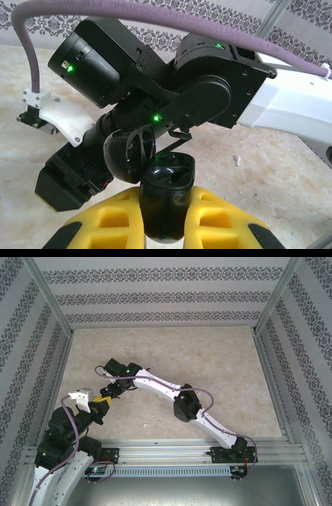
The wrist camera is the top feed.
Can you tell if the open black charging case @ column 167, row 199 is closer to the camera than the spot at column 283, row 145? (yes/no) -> yes
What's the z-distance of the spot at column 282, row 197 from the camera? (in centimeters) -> 50 cm
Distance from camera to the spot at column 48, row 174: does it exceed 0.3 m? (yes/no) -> no
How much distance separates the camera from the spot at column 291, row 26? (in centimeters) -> 80 cm
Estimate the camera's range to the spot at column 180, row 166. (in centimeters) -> 9 cm
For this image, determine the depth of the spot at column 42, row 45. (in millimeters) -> 600 mm
